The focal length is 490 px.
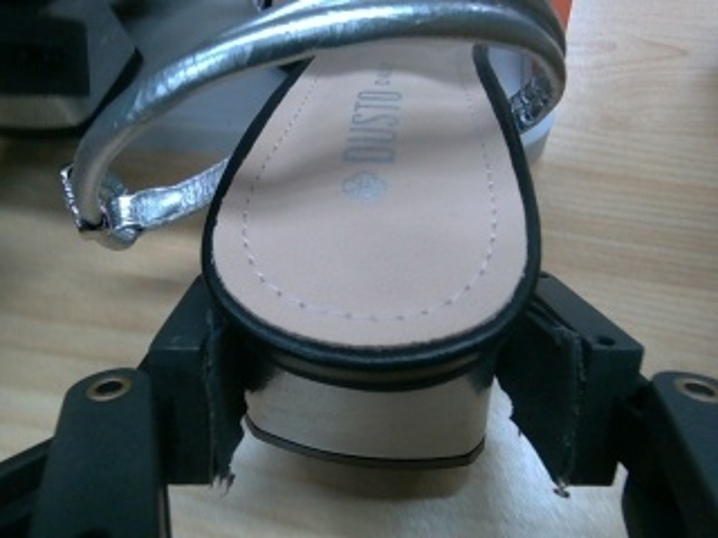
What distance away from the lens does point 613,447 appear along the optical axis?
0.229 ft

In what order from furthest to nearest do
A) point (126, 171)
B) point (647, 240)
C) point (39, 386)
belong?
point (126, 171)
point (647, 240)
point (39, 386)

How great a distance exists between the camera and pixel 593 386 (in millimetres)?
67

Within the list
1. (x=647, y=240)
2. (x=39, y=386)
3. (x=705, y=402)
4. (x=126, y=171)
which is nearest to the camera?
(x=705, y=402)

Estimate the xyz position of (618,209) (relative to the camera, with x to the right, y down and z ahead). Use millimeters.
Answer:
(81, -19, 158)

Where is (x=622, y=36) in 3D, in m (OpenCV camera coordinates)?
(0.108, -0.095, 0.205)

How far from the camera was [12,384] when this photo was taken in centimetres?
13.1

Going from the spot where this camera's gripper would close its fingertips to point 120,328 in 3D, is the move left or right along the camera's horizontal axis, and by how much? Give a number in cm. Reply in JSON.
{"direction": "left", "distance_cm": 7.2}

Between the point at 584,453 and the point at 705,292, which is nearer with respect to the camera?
the point at 584,453

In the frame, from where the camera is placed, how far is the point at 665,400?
0.202 feet

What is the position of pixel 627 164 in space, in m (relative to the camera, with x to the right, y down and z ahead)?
(0.089, -0.035, 0.167)

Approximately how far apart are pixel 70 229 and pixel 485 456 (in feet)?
0.485

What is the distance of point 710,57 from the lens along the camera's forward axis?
19.6cm

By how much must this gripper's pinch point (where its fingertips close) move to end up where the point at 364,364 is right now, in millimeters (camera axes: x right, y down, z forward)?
(-1, 6, -49)

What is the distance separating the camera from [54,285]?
0.148m

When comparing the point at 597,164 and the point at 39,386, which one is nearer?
the point at 39,386

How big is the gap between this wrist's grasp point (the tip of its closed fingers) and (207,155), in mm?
98

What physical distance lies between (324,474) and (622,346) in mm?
77

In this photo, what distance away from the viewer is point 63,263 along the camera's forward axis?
0.153m

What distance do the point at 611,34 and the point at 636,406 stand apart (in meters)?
0.192

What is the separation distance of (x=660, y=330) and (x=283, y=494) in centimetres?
10.7

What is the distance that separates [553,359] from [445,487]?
0.057m

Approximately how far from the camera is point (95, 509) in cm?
4.4

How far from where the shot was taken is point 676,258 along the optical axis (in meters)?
0.147

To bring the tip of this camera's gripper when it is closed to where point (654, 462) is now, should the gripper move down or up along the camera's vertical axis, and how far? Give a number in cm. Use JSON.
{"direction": "down", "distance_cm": 1.8}

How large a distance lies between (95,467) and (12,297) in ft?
0.422
